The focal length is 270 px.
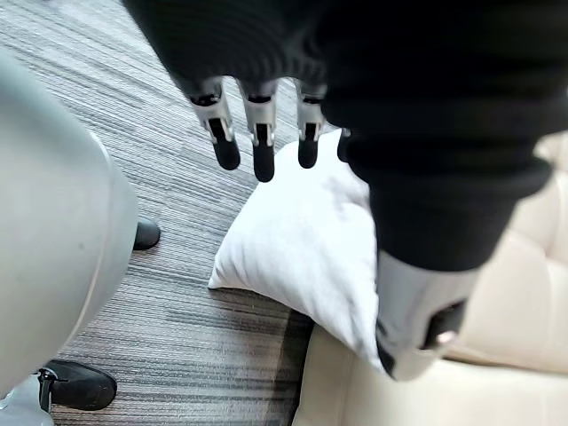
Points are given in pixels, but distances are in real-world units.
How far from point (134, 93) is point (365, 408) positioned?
704 mm

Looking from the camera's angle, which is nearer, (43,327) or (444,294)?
(444,294)

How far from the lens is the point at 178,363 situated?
1.795 feet

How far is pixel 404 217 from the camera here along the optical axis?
2.63 inches

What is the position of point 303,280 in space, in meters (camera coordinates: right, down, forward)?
(0.015, 0.092, 0.406)

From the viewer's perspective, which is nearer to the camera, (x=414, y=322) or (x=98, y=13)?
(x=414, y=322)

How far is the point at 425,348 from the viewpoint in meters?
0.081

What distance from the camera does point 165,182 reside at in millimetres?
553

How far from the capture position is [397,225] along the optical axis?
0.069 m

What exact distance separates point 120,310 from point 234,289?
21.8cm

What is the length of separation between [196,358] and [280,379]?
0.213 metres

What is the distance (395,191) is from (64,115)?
188 mm

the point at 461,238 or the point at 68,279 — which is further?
the point at 68,279

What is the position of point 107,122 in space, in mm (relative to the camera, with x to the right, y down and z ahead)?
(-348, -181, 511)

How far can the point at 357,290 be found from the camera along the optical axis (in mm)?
368

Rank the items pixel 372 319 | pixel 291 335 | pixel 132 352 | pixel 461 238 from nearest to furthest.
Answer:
pixel 461 238 → pixel 372 319 → pixel 132 352 → pixel 291 335

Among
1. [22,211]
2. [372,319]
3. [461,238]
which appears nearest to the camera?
[461,238]

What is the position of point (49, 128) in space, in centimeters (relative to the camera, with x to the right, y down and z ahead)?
(-12.3, -4.6, 13.7)

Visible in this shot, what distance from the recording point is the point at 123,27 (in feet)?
1.766

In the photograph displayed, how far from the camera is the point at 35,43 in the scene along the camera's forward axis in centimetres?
46.7

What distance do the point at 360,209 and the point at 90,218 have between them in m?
0.327

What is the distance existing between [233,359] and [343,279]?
378mm

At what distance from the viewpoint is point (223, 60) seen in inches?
2.99
